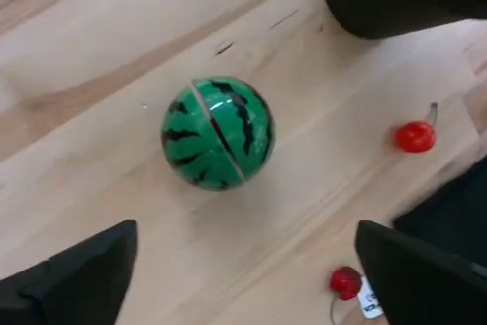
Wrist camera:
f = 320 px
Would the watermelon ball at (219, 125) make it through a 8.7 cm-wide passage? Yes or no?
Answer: Yes.
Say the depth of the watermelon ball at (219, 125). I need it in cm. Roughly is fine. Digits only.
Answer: 15
